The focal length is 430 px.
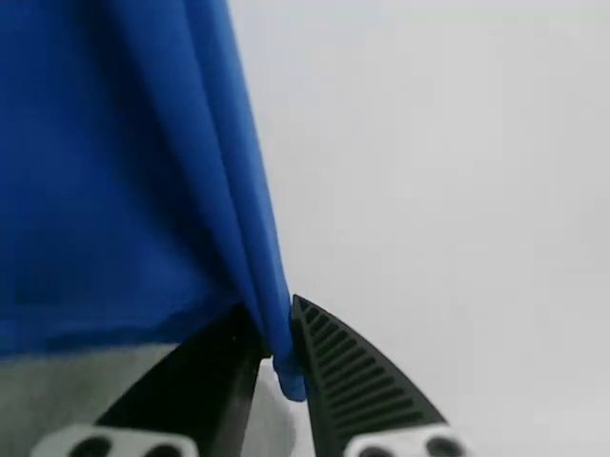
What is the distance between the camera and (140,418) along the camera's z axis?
79mm

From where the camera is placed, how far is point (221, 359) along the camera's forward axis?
10.1 centimetres

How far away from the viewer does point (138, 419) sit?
7.9 centimetres

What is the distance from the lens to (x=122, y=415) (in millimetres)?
79

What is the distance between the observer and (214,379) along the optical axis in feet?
0.31

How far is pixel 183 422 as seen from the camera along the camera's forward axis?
80mm
